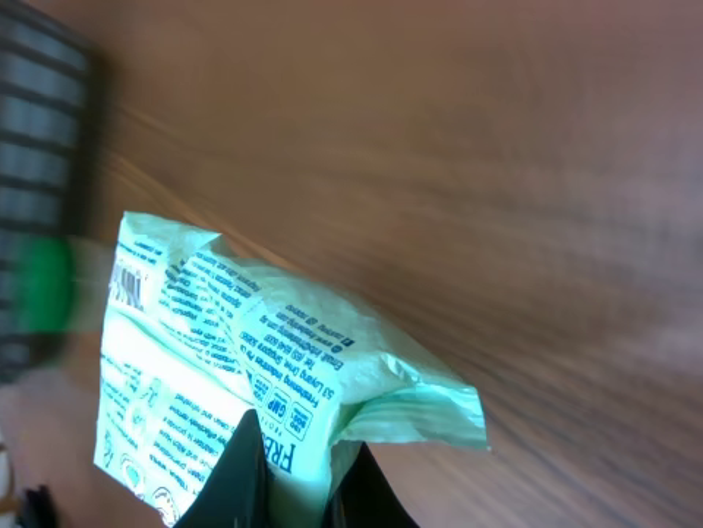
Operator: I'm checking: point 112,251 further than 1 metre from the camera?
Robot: no
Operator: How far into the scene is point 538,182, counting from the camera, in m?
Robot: 0.188 metres
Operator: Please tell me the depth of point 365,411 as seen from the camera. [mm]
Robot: 81 millimetres
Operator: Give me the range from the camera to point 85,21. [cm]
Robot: 47.8 centimetres
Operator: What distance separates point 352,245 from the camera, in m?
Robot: 0.241 metres
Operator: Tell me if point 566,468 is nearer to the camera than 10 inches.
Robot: yes
